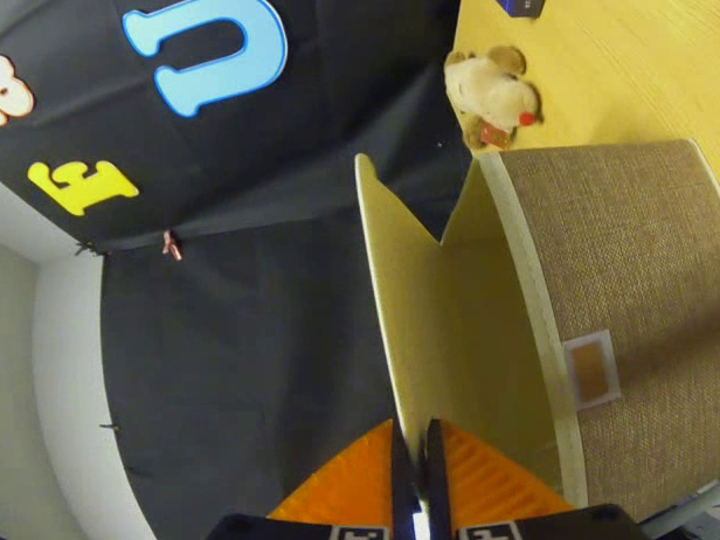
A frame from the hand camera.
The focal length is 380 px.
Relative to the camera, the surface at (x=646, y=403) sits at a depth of 14.6 centimeters.
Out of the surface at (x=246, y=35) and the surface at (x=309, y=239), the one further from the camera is the surface at (x=309, y=239).
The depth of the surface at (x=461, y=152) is 106.2 centimeters.
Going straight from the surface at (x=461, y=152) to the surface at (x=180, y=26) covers 86.0 centimeters.
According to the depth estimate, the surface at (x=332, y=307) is 109.5 centimeters from the camera.
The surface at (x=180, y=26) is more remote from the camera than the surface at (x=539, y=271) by 37.6 centimeters.
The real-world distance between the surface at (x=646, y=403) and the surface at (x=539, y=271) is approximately 10.3 centimeters.
